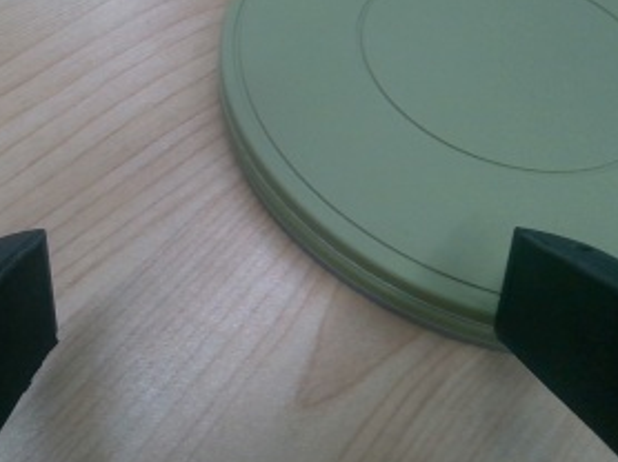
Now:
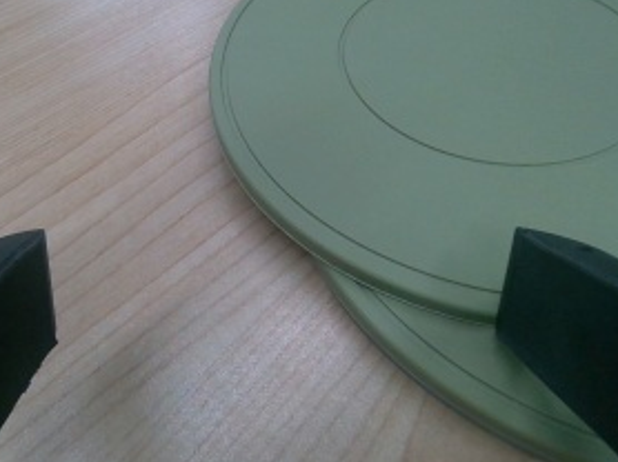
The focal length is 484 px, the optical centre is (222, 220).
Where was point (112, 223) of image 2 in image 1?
[43, 136]
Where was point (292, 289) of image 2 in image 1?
[220, 197]
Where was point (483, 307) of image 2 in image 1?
moved
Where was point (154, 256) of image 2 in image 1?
[86, 167]
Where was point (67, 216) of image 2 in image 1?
out of view
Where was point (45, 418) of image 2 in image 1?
out of view
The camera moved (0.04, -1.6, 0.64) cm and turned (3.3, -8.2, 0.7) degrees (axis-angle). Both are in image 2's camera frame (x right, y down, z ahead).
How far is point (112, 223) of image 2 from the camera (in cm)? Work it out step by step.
In image 1: (43, 136)
Lens distortion: small
With the camera's turn undone = (43, 136) rotated by (-3.3, 8.2, -0.7) degrees = (119, 169)
Parallax in y = 169 − 223 = -54 px
Pixels from centre = 169 − 220 = -51 px
Depth = (focal length × move down − pixels from centre × move ahead) / parallax = (484 × (-1.6) − (-51) × 0.64) / (-54) = (-774.4 − (-32.64)) / (-54) = -741.76 / (-54) = 13.7 cm
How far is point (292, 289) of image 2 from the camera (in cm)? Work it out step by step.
In image 1: (220, 197)
Lens distortion: small
With the camera's turn undone = (220, 197) rotated by (-3.3, 8.2, -0.7) degrees = (290, 224)
Parallax in y = 224 − 289 = -65 px
Pixels from centre = 224 − 220 = 4 px
Depth = (focal length × move down − pixels from centre × move ahead) / parallax = (484 × (-1.6) − 4 × 0.64) / (-65) = (-774.4 − 2.56) / (-65) = -776.96 / (-65) = 12.0 cm
